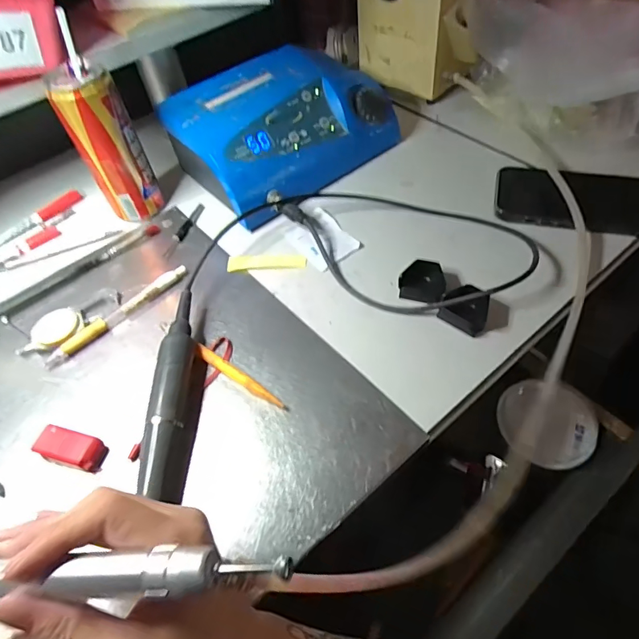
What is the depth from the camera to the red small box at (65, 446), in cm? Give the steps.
Edges: (37, 438), (105, 458)
Actual size across the line of sight ≈ 5.0 cm
Apparent size = √((105 - 37)² + (458 - 438)²) = 71 px
Focal length ≈ 450 px
Depth = focal length × actual size / apparent size = 450 × 5.0 / 71 = 31.7 cm
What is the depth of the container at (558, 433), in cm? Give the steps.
Edges: (497, 424), (599, 424)
Actual size across the line of sight ≈ 9.2 cm
Apparent size = 599 - 497 = 102 px
Depth = focal length × actual size / apparent size = 450 × 9.2 / 102 = 40.6 cm
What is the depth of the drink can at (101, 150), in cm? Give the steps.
Edges: (66, 65), (143, 220)
Actual size across the line of sight ≈ 16.7 cm
Apparent size = √((143 - 66)² + (220 - 65)²) = 173 px
Depth = focal length × actual size / apparent size = 450 × 16.7 / 173 = 43.4 cm
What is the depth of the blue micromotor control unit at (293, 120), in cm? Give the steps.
Edges: (183, 169), (377, 82)
Actual size across the line of sight ≈ 23.2 cm
Apparent size = √((377 - 183)² + (169 - 82)²) = 213 px
Depth = focal length × actual size / apparent size = 450 × 23.2 / 213 = 49.0 cm
